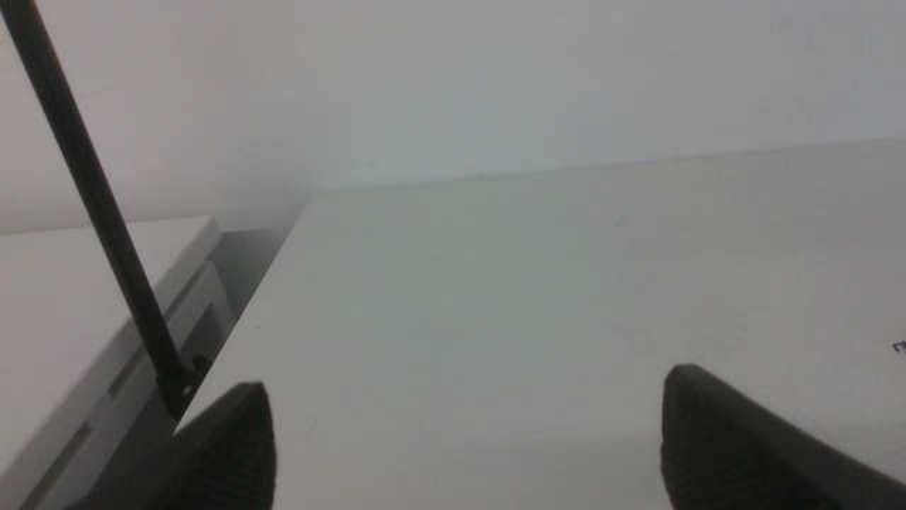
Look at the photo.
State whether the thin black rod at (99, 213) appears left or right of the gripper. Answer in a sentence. The thin black rod at (99, 213) is positioned to the gripper's left.
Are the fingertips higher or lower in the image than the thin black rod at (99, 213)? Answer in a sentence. In the image, the fingertips appear lower than the thin black rod at (99, 213).
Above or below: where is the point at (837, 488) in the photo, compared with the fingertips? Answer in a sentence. In the photo, the point at (837, 488) is below the fingertips.
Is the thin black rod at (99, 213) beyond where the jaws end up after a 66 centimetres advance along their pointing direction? No.
